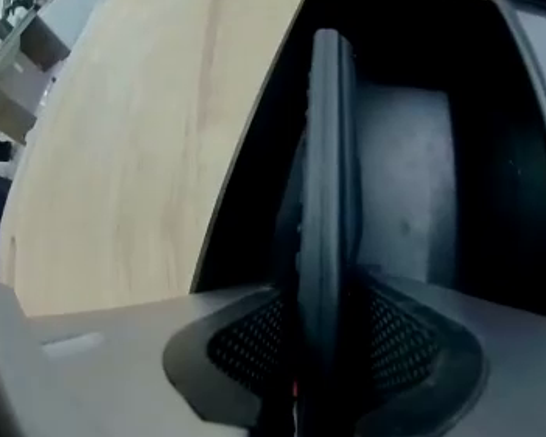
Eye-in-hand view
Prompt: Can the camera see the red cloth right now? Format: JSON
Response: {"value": false}

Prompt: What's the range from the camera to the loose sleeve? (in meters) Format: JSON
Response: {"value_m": null}

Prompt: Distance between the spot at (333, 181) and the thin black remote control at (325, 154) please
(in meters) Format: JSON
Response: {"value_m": 0.011}

